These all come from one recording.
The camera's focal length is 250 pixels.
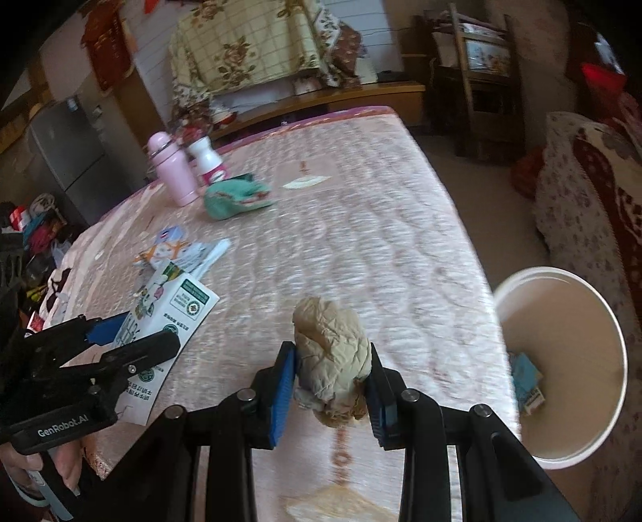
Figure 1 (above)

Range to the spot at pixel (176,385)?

Somewhere near 18.5 centimeters.

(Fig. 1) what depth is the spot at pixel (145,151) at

147.4 centimeters, roughly.

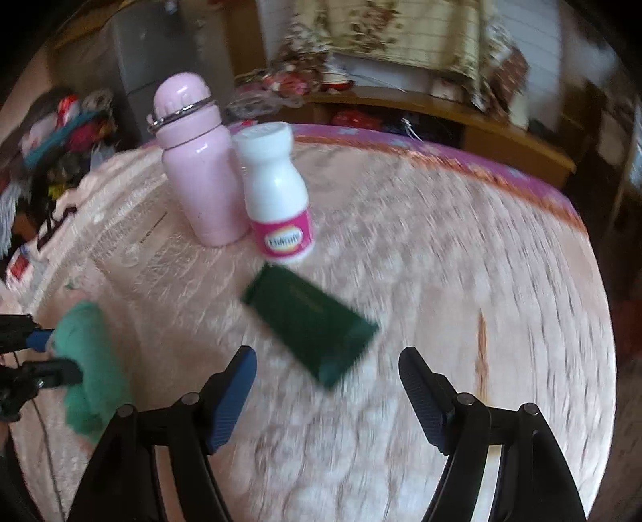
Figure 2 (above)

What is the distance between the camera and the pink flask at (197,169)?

It's about 16.0 centimeters away.

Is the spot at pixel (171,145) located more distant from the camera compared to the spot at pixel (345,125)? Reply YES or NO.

NO

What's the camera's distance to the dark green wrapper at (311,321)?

14.2 centimeters, roughly.

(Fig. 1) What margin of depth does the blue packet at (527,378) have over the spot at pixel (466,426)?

By about 25.7 centimeters.

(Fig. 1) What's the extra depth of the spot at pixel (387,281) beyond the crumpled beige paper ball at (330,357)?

Roughly 10.8 centimeters farther from the camera.

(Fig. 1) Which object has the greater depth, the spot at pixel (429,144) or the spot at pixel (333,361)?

The spot at pixel (429,144) lies farther out.

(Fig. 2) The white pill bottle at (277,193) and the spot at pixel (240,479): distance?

Straight line: 18.4 centimeters.

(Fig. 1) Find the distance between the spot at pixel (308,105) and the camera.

Roughly 109.3 centimeters.

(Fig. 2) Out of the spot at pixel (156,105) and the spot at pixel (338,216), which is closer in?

The spot at pixel (156,105) is closer to the camera.

